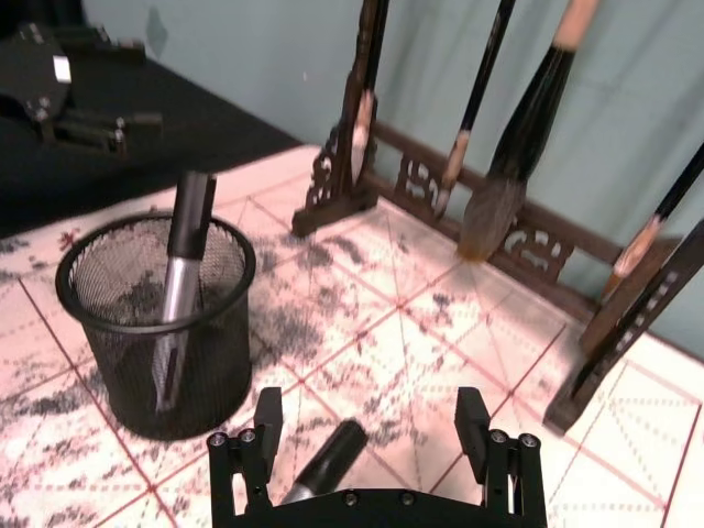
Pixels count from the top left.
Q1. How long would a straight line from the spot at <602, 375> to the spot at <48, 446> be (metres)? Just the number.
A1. 0.312

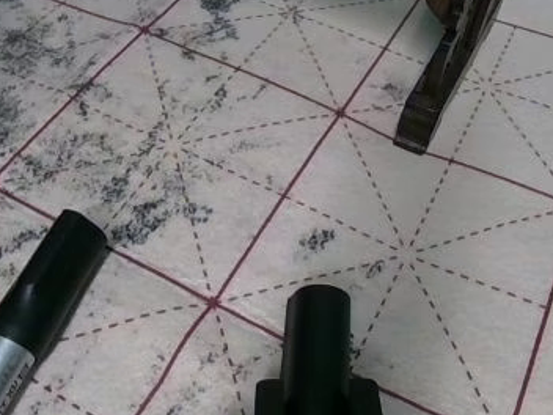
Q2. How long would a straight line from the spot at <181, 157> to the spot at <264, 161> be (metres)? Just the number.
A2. 0.032

